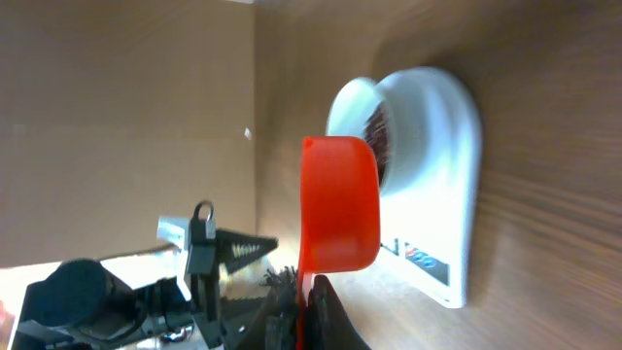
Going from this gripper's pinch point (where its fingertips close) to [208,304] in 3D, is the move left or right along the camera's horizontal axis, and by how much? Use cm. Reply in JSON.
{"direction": "left", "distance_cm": 9.7}

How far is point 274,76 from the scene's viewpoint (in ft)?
2.711

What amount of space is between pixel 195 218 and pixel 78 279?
109 mm

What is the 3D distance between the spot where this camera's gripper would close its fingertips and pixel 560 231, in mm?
213

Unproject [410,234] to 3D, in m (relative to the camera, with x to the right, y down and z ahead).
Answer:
(0.108, 0.063, 0.331)

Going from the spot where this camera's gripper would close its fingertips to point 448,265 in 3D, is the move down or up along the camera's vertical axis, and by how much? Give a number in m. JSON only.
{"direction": "down", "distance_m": 0.049}

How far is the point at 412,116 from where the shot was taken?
27.1 centimetres

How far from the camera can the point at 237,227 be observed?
114.4cm

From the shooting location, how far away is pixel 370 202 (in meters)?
0.098

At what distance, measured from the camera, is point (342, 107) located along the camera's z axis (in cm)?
33.6

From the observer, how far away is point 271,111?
2.870 feet

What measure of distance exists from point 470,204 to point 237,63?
926 millimetres

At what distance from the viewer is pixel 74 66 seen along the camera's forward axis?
0.874 meters

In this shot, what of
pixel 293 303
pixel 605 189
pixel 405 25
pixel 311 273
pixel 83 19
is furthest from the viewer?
pixel 83 19

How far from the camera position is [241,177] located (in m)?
1.109

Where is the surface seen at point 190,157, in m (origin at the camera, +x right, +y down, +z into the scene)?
(-0.389, -0.054, 1.036)

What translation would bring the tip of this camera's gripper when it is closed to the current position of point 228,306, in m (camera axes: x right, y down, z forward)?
(-0.077, 0.094, 0.211)

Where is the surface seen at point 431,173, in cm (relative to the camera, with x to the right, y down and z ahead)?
(10.8, -0.1, 27.5)

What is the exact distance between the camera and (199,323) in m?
0.298

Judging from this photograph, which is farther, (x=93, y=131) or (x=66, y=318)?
(x=93, y=131)

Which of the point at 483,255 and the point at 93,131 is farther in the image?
the point at 93,131

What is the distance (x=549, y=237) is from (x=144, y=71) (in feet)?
3.407

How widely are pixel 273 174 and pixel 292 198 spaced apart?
0.159 meters

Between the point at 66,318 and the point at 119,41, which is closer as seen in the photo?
the point at 66,318

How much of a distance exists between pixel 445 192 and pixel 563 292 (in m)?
0.105

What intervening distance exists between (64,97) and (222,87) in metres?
0.435

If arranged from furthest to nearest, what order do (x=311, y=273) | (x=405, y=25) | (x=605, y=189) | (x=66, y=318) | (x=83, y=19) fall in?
(x=83, y=19), (x=405, y=25), (x=66, y=318), (x=605, y=189), (x=311, y=273)
